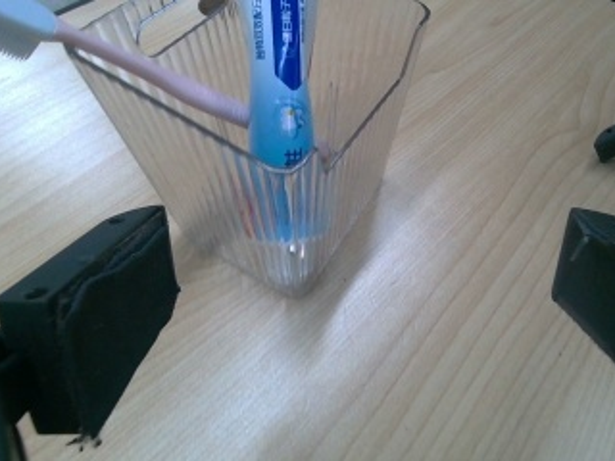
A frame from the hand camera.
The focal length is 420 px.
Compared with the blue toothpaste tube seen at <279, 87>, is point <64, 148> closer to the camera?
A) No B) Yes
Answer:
A)
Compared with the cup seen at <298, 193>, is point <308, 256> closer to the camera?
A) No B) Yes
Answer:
A)
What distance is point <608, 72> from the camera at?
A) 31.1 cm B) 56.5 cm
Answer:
A)
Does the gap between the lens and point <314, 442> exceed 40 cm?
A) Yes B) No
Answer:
B)
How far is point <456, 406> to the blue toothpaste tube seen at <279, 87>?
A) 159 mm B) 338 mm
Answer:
A)
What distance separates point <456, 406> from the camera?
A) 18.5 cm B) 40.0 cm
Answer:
A)
